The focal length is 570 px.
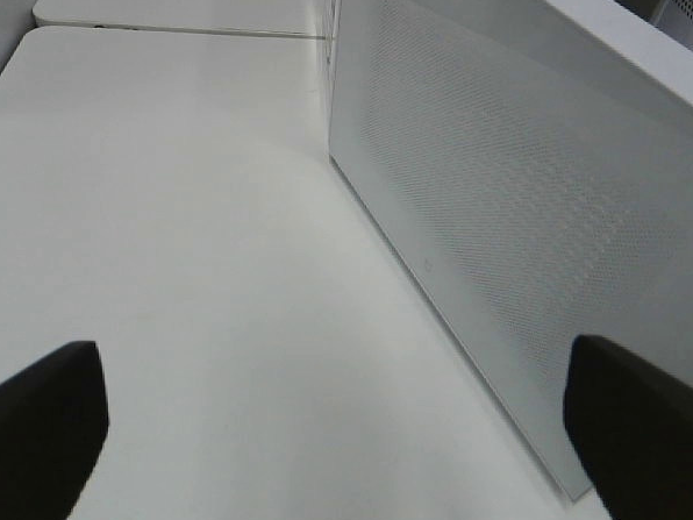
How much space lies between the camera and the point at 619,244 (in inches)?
9.79

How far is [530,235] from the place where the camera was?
30.0 cm

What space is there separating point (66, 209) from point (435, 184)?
30.8cm

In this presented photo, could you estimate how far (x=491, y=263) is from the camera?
1.124 ft

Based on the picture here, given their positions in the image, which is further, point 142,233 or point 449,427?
point 142,233

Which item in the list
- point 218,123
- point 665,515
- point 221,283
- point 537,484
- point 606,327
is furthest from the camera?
point 218,123

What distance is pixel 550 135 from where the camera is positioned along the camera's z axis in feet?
0.869

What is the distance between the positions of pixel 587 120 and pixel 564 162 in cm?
2.5

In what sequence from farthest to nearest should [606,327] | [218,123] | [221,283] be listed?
1. [218,123]
2. [221,283]
3. [606,327]

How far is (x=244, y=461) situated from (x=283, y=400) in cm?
4.4

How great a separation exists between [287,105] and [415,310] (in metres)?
0.274

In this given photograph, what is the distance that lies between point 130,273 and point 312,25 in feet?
1.349

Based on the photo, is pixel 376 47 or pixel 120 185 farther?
pixel 120 185

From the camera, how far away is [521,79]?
0.271 meters

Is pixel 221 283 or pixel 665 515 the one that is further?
pixel 221 283

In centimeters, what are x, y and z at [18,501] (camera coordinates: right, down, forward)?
(-5.1, 3.7, 9.1)

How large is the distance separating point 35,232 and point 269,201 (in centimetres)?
18.7

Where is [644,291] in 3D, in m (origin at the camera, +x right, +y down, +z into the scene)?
(0.124, 0.013, 0.244)

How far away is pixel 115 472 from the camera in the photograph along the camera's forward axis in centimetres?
34.4

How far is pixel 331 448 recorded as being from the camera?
1.185 ft

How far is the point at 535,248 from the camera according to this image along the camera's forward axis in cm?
30.1

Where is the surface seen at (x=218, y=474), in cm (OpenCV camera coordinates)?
(-7.6, 12.6, 34.7)

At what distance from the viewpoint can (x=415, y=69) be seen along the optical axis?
353 millimetres
